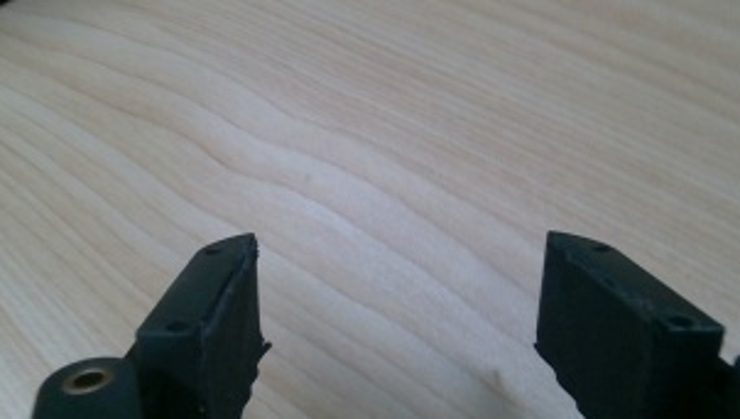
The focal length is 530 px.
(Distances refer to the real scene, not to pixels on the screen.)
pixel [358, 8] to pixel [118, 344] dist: 14.5cm
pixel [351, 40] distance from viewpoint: 19.3cm
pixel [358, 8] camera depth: 20.4cm
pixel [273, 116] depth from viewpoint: 17.2cm
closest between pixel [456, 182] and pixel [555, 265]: pixel [555, 265]
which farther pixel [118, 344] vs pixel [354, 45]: pixel [354, 45]
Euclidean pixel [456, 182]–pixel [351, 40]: 7.3cm
